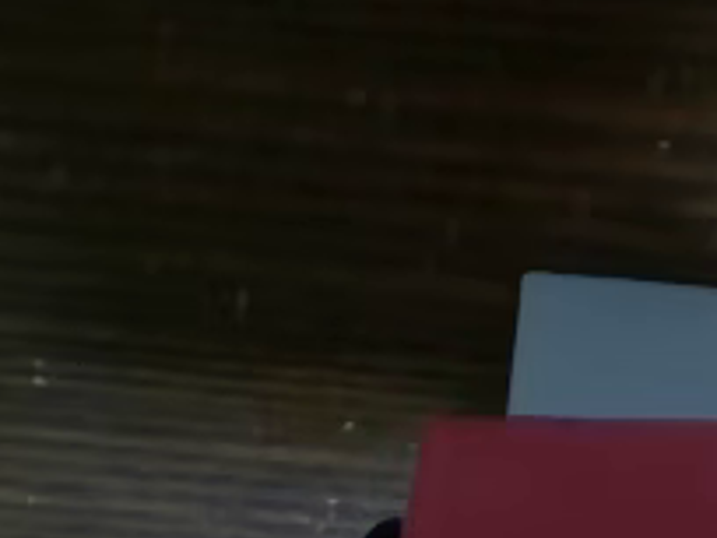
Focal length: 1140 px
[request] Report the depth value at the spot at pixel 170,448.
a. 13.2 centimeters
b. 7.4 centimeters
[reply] a
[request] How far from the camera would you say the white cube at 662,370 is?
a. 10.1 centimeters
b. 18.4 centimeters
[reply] a
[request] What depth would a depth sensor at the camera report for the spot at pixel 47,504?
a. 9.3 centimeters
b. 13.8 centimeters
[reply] b
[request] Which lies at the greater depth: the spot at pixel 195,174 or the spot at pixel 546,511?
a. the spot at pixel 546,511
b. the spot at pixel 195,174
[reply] b
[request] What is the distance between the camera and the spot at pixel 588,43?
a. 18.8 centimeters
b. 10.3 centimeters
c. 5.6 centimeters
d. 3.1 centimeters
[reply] b
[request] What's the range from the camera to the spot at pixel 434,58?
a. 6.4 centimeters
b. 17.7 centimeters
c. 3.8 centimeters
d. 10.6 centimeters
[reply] d
